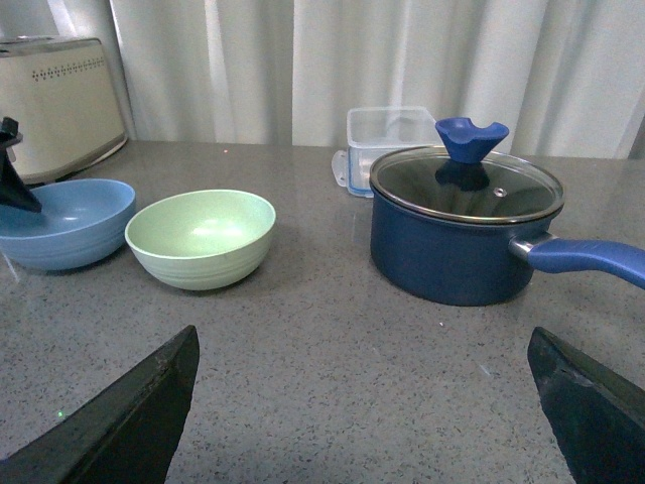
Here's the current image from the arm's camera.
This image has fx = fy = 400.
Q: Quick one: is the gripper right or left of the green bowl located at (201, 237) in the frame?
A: right
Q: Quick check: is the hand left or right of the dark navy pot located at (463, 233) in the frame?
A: left
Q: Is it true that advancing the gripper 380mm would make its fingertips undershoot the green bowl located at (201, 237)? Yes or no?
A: No.
